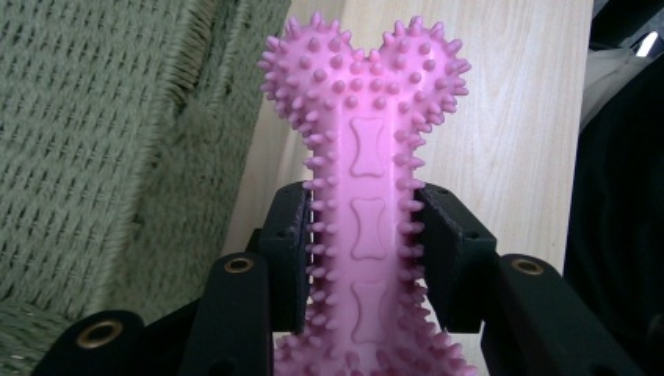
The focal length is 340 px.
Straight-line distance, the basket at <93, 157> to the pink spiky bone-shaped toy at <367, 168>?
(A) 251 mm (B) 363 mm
A

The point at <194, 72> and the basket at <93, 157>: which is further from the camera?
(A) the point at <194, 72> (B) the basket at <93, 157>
B

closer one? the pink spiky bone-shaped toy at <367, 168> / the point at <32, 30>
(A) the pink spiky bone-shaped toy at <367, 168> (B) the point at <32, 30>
A

